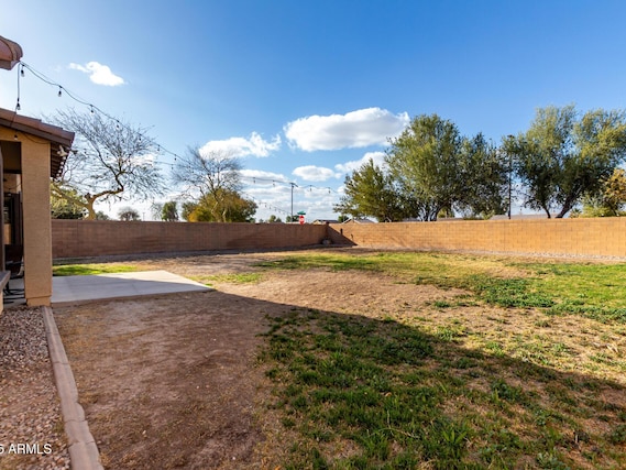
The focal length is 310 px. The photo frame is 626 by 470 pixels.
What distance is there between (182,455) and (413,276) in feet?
26.4

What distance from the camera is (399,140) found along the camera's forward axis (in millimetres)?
27564

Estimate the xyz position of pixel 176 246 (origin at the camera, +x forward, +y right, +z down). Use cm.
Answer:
(1843, -788, 64)

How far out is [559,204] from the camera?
77.5 feet

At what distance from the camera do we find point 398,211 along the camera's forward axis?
2979 cm

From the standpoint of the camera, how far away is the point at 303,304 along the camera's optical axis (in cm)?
589

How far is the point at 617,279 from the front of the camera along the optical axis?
789 cm

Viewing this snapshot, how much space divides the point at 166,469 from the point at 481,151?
28060 millimetres

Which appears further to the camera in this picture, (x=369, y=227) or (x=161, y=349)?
(x=369, y=227)

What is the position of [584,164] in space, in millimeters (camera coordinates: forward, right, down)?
(21071, 19146, -4949)

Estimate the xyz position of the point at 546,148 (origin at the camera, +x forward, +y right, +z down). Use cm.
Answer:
(2231, 1731, -643)

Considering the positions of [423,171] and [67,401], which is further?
[423,171]

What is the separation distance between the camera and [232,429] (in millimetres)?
2170

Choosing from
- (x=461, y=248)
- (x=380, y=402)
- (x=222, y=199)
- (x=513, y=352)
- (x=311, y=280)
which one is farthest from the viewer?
(x=222, y=199)

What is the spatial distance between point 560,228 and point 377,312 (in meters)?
14.9

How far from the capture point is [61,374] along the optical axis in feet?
9.70

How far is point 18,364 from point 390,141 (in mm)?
29276

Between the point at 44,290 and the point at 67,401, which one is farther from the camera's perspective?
the point at 44,290

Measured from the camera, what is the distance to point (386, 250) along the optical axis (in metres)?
20.0

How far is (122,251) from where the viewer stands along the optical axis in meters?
16.3

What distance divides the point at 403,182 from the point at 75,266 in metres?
24.5

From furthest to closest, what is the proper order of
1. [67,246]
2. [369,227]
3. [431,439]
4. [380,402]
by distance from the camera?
[369,227]
[67,246]
[380,402]
[431,439]

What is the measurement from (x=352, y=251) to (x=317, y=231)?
257 inches
